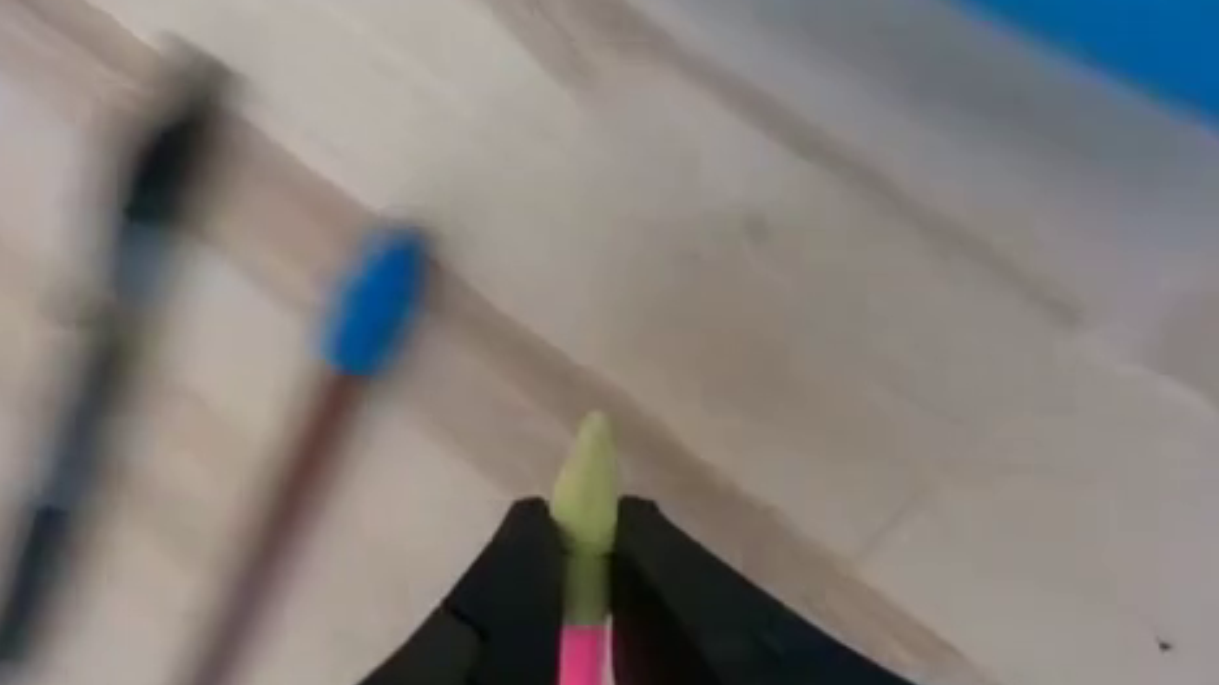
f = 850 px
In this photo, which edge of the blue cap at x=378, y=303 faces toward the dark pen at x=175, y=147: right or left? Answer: left
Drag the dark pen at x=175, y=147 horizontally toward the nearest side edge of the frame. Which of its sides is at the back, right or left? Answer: right
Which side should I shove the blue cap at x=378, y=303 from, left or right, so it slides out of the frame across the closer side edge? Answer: right
